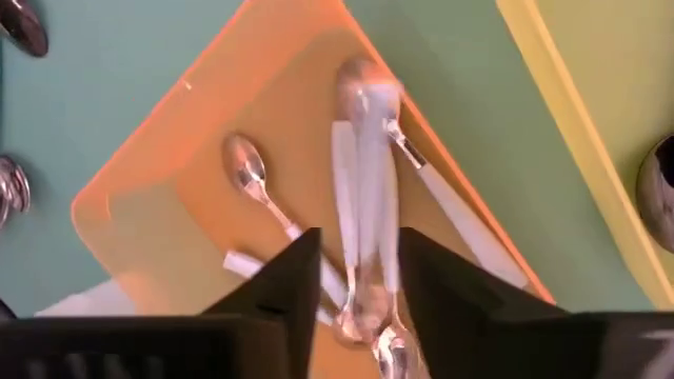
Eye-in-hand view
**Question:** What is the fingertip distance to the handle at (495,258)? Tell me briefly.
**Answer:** The separation between the fingertips and the handle at (495,258) measures 11.0 centimeters.

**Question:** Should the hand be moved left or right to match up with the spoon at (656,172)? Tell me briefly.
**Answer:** For alignment with the spoon at (656,172), the direction of travel is right.

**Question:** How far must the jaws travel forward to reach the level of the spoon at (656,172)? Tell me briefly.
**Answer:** To be level with the spoon at (656,172), the gripper must still advance 4.9 centimeters.

